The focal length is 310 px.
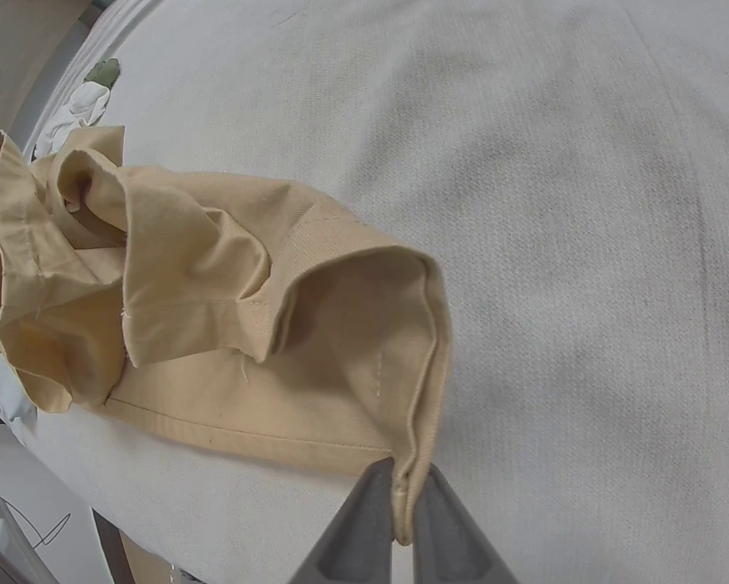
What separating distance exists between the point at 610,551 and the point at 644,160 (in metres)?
0.184

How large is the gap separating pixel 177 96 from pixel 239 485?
0.339 m

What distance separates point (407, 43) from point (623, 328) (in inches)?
7.79

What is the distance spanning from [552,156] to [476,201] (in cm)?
4.3

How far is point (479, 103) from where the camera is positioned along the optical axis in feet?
0.444

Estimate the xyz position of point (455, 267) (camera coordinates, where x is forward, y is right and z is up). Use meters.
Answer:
(0.129, 0.039, 0.011)

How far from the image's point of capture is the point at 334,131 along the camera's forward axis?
0.167 m

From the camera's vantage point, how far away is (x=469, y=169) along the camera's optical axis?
132 millimetres

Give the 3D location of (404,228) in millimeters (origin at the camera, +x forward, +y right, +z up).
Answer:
(140, 18, 30)

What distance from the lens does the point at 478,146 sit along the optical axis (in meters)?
0.132

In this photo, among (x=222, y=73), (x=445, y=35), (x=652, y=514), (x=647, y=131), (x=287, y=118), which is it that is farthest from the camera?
(x=222, y=73)

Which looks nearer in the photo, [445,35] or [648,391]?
[648,391]

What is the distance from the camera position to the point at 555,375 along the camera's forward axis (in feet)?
0.353

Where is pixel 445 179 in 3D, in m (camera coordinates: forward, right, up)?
(0.136, 0.037, 0.053)

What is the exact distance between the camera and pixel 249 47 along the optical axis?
223 millimetres

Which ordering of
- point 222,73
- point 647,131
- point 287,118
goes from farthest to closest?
point 222,73 → point 287,118 → point 647,131

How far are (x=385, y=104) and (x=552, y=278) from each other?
12.8cm

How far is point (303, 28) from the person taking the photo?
0.201m

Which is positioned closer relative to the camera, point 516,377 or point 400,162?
point 516,377

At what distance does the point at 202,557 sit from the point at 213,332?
7.04 inches

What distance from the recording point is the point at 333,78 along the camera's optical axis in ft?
0.578

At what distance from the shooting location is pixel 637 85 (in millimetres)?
104

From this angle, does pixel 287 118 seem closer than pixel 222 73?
Yes
